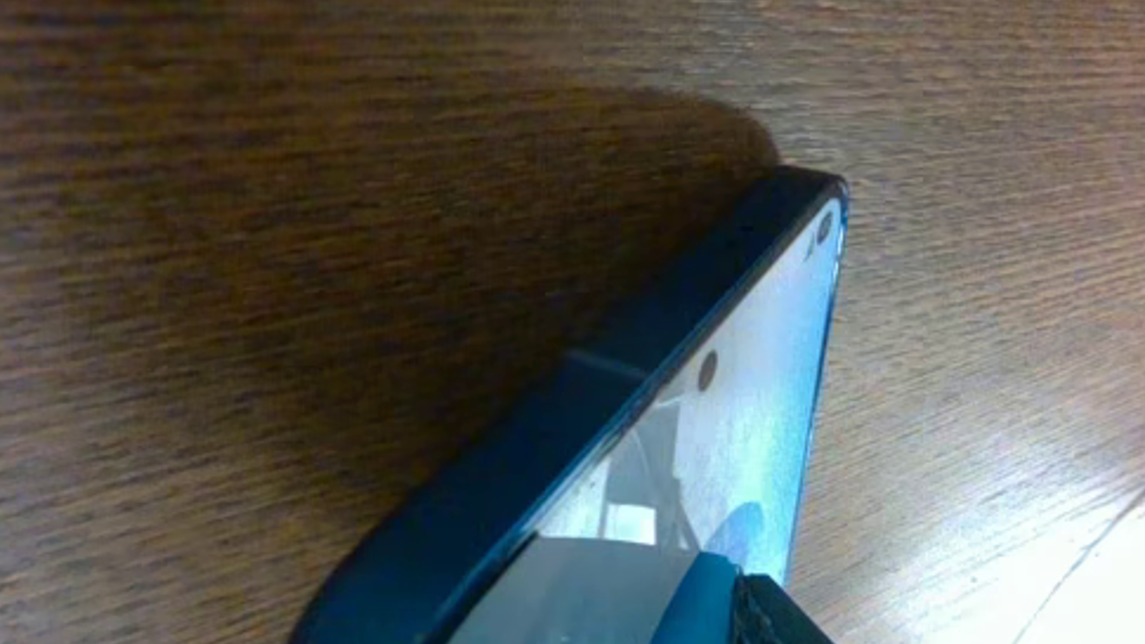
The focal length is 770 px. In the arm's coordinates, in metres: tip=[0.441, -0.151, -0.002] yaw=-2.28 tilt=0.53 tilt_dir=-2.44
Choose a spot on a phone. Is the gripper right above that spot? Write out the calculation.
Phone: at (487, 602)
Where the gripper would land: (614, 612)
Error right in the picture: about -0.019 m
Error up in the picture: about 0.027 m
Picture right, in the arm's axes = (cos(yaw), sin(yaw)) = (cos(-2.28), sin(-2.28)) = (-0.651, -0.759)
Picture up, in the arm's axes = (-sin(yaw), cos(yaw)) = (0.759, -0.651)
Move = error right * picture right + error up * picture up = -0.019 * (-0.651, -0.759) + 0.027 * (0.759, -0.651) = (0.033, -0.003) m
New position = tip + move = (0.441, -0.151) + (0.033, -0.003) = (0.474, -0.154) m
Length of the move = sqrt(0.033^2 + (-0.003)^2) = 0.033 m
Lined up (within 0.02 m)? 0.033 >= 0.02, so no
